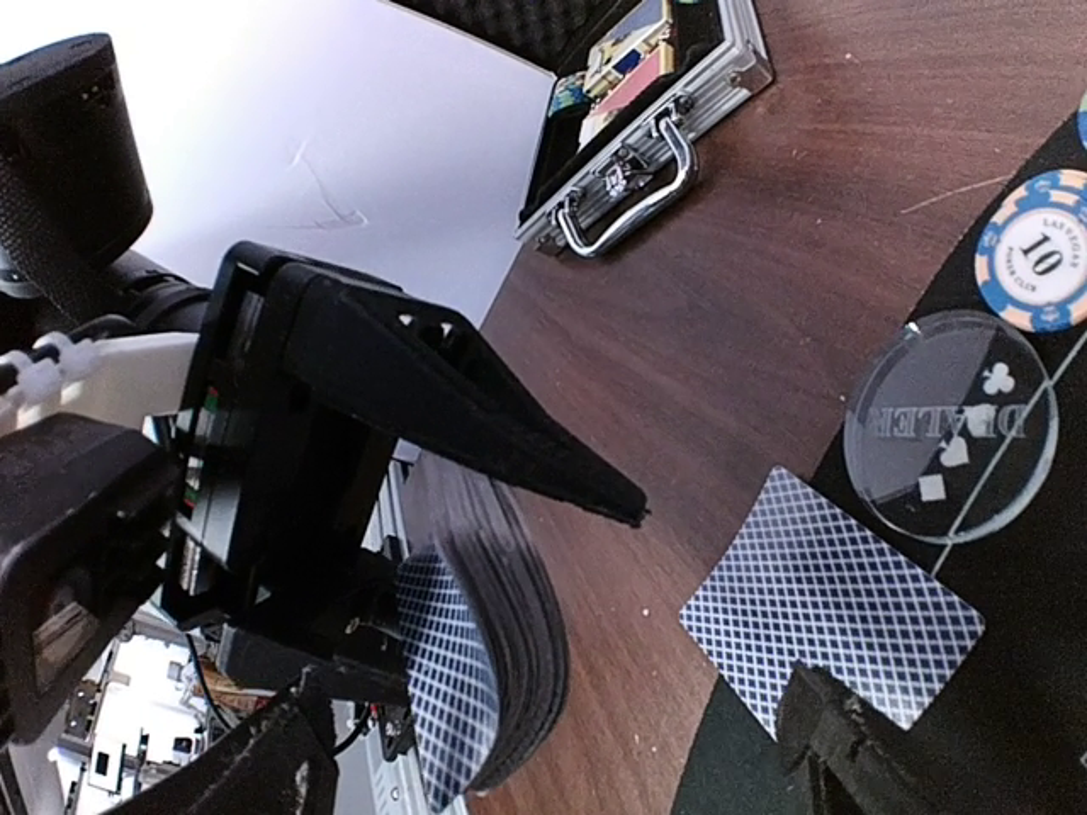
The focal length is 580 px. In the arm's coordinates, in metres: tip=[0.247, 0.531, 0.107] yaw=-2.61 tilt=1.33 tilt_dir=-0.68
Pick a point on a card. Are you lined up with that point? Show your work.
Card: at (809, 590)
Going straight down, the gripper lands at: (561, 711)
Gap right in the image ≈ 0.006 m
Gap up in the image ≈ 0.037 m
Image right, in the arm's axes = (cos(yaw), sin(yaw)) = (cos(-2.61), sin(-2.61)) = (-0.862, -0.507)
Image up, in the arm's axes = (-sin(yaw), cos(yaw)) = (0.507, -0.862)
Move = gap right · image right + gap up · image up = 0.006 · (-0.862, -0.507) + 0.037 · (0.507, -0.862) = (0.014, -0.035) m
New position = tip + move = (0.247, 0.531) + (0.014, -0.035) = (0.261, 0.496) m
Length of the move = √(0.014² + (-0.035)²) = 0.038 m
Lined up (within 0.02 m)? 0.038 ≥ 0.02, so no
